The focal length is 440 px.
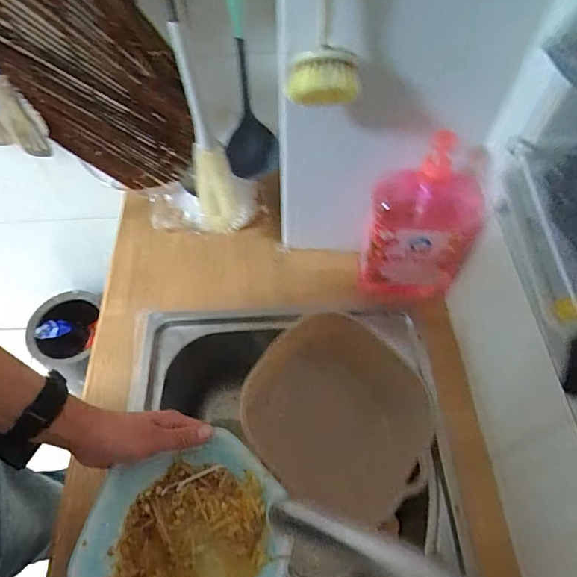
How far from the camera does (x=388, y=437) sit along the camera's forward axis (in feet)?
2.060

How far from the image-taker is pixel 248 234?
0.779 m

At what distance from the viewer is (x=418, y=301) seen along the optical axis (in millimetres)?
694

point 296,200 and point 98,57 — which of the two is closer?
point 98,57

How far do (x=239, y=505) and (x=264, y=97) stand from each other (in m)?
0.693

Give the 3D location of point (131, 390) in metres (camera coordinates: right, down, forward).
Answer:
(-0.238, 0.154, 0.664)

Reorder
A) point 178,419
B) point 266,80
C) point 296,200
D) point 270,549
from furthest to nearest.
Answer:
point 266,80 → point 296,200 → point 178,419 → point 270,549

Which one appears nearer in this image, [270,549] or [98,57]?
[270,549]

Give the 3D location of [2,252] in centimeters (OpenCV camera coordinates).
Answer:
(-73.6, -9.3, 111.3)

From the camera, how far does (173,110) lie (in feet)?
1.861

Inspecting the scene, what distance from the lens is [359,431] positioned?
0.644 meters

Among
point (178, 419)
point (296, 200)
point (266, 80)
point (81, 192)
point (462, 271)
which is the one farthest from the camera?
point (81, 192)

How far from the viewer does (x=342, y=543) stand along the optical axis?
241 mm

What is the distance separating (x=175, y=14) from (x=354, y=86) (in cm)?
20.3

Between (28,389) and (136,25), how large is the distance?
39.5 cm

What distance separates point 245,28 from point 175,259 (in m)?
0.381

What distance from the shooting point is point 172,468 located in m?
0.468

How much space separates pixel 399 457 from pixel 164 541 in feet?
1.085

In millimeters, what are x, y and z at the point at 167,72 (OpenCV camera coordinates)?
(-146, -260, 522)

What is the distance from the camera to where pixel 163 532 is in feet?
1.438

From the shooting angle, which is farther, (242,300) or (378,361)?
(242,300)

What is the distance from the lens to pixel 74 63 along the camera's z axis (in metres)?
0.503

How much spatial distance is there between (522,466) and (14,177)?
3.436 ft
